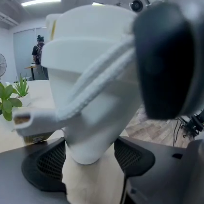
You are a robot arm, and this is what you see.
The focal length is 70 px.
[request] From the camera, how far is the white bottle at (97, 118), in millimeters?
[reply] 42mm
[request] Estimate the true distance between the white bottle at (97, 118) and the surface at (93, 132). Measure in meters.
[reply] 0.015m
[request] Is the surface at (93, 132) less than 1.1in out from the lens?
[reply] No
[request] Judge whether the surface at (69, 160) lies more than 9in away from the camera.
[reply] No
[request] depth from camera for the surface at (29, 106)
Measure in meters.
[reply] 0.204m
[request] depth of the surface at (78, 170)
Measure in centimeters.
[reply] 10.3cm
